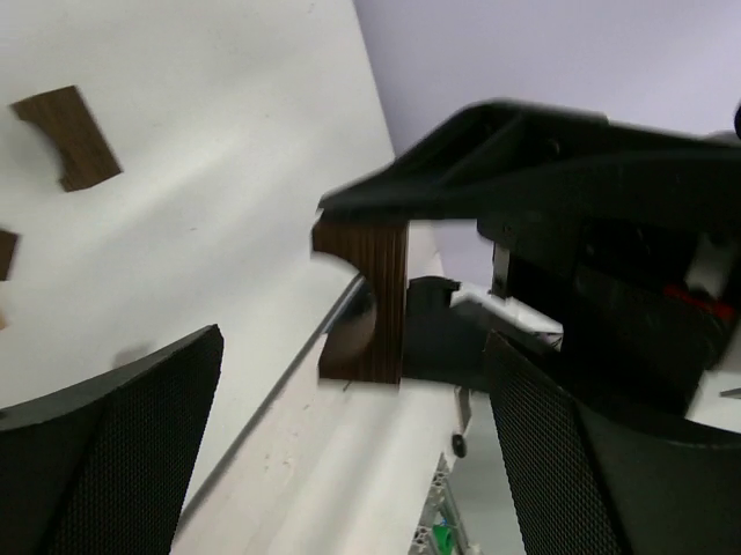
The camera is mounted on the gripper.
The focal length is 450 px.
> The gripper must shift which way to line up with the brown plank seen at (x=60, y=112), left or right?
left
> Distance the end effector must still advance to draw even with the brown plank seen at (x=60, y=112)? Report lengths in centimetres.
17.4 centimetres
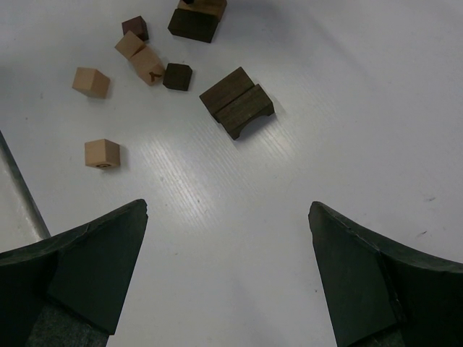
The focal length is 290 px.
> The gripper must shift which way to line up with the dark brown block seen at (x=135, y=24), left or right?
left
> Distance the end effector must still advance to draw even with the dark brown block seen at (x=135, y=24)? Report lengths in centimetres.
31.4 centimetres
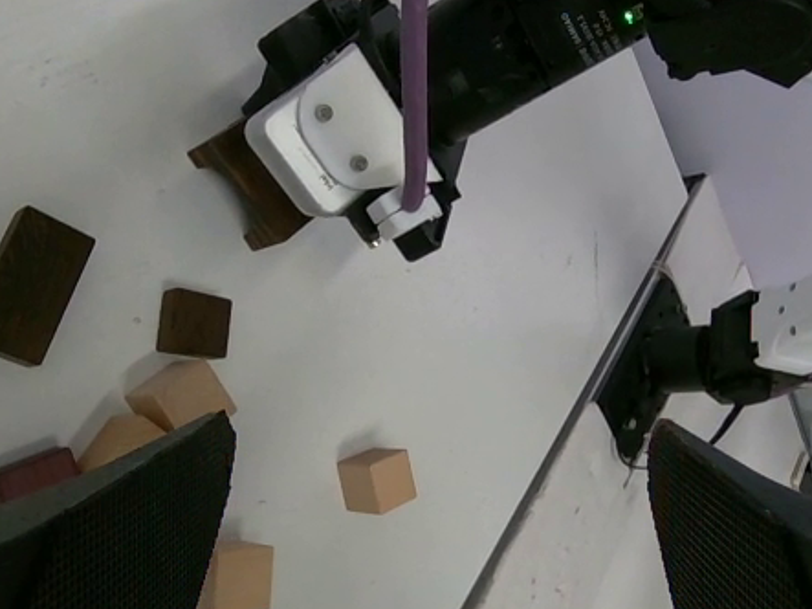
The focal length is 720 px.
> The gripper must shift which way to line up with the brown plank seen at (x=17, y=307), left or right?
left
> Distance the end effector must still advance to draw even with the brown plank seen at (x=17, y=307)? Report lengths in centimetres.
10.6 centimetres
